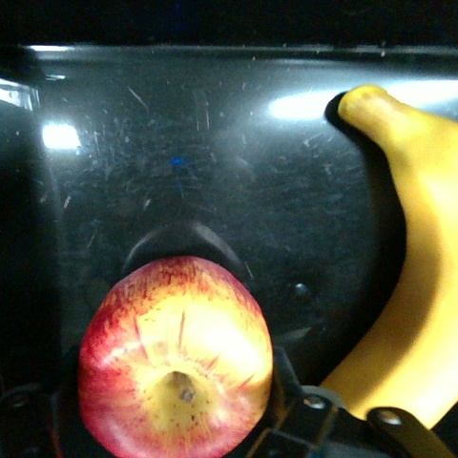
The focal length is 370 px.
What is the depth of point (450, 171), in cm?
13.6
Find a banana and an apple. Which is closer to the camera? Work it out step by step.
Banana: pixel (436, 336), depth ≈ 14.5 cm
Apple: pixel (176, 362), depth ≈ 11.7 cm
Depths: 11.7 < 14.5
Closer: apple
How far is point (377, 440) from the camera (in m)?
0.10
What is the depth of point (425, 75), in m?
0.16
